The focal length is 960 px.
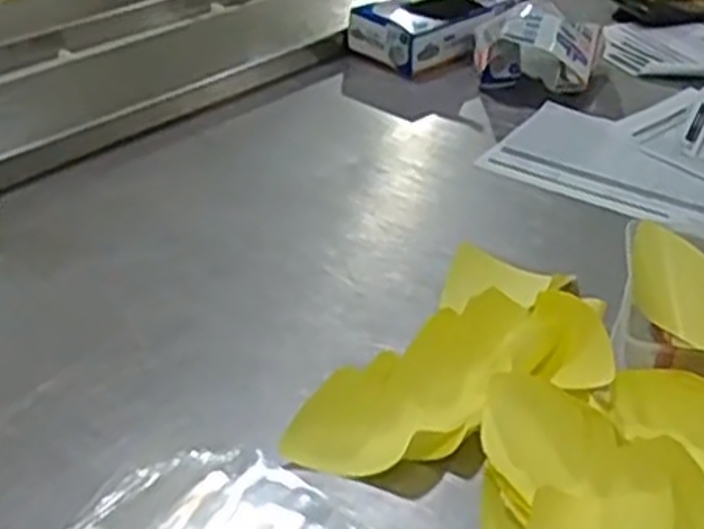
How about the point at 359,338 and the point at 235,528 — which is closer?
the point at 235,528

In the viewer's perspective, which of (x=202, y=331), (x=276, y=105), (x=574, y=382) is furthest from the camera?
(x=276, y=105)

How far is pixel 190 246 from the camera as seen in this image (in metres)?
0.96

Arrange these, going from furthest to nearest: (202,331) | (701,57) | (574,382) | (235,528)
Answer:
(701,57), (202,331), (574,382), (235,528)

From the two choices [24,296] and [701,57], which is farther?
[701,57]

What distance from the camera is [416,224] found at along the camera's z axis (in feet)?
3.35

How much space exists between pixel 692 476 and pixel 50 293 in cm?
57.1

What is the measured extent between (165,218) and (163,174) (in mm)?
85

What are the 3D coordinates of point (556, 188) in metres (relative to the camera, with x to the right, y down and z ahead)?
(0.232, -0.086, 1.077)

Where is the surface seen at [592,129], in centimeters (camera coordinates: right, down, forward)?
(30.7, -17.4, 120.1)

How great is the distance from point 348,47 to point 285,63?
9.3cm

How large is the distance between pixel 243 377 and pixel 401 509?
0.19 meters

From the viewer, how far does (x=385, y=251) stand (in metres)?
0.97

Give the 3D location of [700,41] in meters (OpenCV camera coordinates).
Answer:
(0.540, -0.348, 1.424)

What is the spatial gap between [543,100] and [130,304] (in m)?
0.61

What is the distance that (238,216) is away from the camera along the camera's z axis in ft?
3.29

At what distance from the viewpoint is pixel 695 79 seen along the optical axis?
129.3 centimetres

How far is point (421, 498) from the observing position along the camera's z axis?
71.0cm

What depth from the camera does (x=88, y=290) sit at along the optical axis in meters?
0.91

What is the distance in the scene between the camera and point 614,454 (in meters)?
0.68

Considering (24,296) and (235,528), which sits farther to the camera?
(24,296)

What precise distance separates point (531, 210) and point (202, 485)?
19.87 inches

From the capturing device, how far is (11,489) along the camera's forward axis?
0.74 meters
